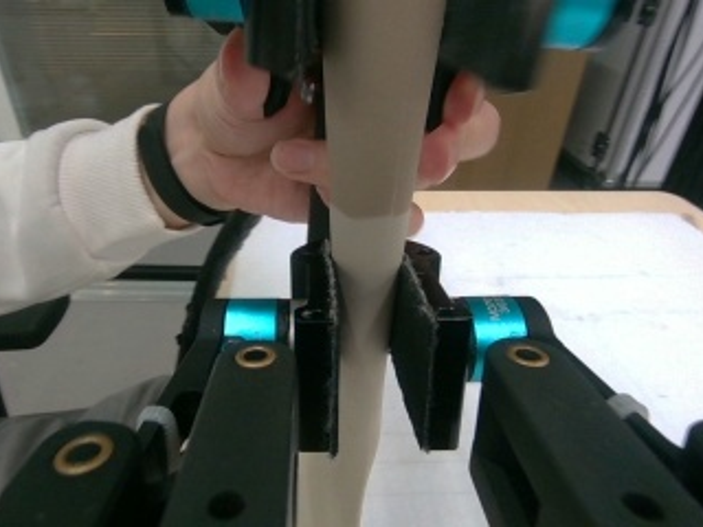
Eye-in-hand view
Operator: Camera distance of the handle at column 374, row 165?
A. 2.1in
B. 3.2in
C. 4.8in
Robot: B
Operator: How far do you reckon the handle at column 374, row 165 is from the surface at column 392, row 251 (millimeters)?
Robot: 18mm.
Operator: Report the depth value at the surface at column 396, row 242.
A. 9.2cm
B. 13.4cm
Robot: A
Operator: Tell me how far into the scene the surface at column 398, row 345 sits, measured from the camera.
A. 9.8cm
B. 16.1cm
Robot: A
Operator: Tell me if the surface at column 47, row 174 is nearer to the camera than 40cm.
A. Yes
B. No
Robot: A
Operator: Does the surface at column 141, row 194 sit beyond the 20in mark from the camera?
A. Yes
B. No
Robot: B
